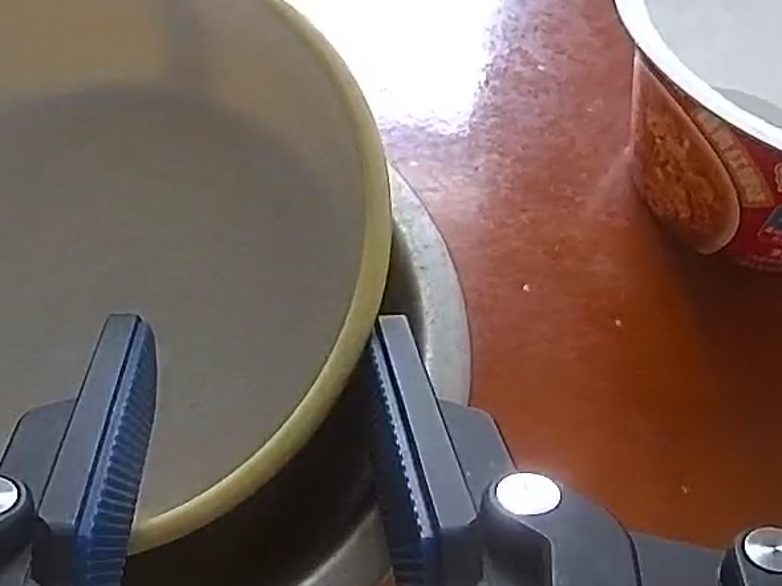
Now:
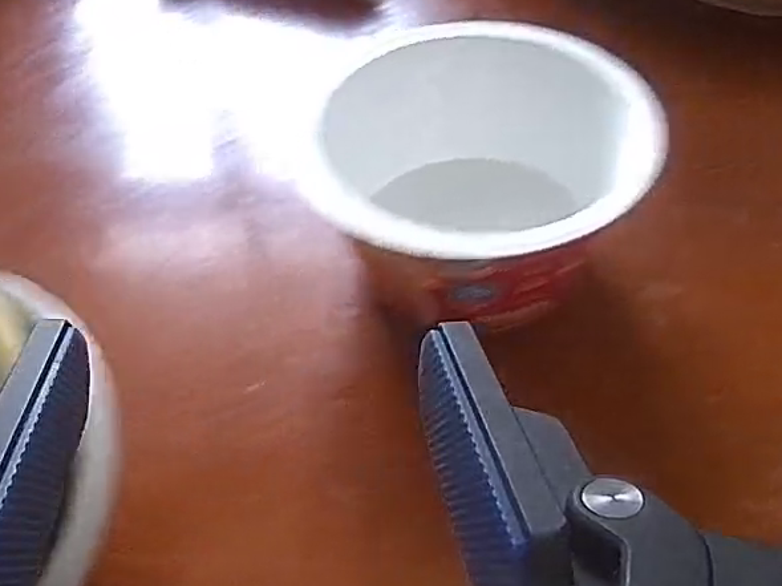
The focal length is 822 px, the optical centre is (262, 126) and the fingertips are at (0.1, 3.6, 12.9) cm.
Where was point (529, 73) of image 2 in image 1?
out of view
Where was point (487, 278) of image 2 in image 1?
out of view
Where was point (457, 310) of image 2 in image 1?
[768, 236]
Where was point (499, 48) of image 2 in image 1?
out of view
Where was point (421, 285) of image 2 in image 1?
[744, 196]
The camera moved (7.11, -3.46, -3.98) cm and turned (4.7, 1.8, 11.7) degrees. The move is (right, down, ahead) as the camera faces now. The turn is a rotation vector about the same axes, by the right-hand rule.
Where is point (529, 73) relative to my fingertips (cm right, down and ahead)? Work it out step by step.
Same point in image 1: out of view, so can't triangulate
Estimated depth ≈ 26.5 cm
Right of the camera ≈ 8.9 cm
Down from the camera ≈ -1.8 cm
From the fingertips = (right, down, depth) − fingertips = (8.9, -1.8, 26.5) − (0.1, 3.6, 12.9) = (8.8, -5.4, 13.6) cm
If I closed now, would that point be between the fingertips? no
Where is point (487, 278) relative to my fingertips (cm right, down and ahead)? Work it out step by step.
Same point in image 1: out of view, so can't triangulate
Estimated depth ≈ 20.8 cm
Right of the camera ≈ 5.9 cm
Down from the camera ≈ 4.0 cm
From the fingertips = (right, down, depth) − fingertips = (5.9, 4.0, 20.8) − (0.1, 3.6, 12.9) = (5.8, 0.4, 7.9) cm
If I closed now, would that point be between the fingertips? no
